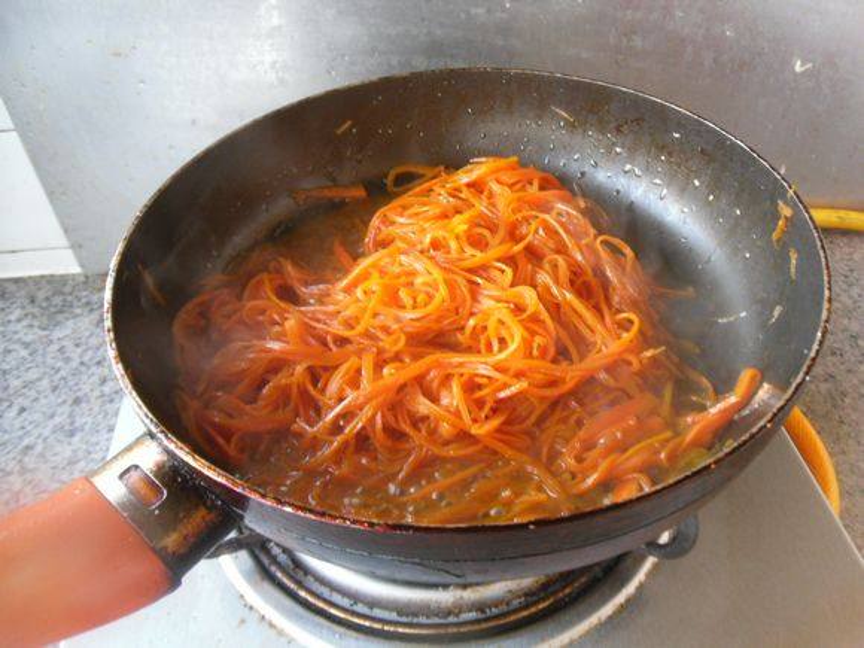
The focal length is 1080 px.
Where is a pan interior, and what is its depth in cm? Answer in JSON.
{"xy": [534, 124], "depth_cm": 48.8}
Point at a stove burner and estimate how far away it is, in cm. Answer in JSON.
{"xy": [425, 602], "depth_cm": 38.9}
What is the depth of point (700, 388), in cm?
41.1
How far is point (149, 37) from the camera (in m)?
0.497
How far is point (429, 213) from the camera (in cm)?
45.8
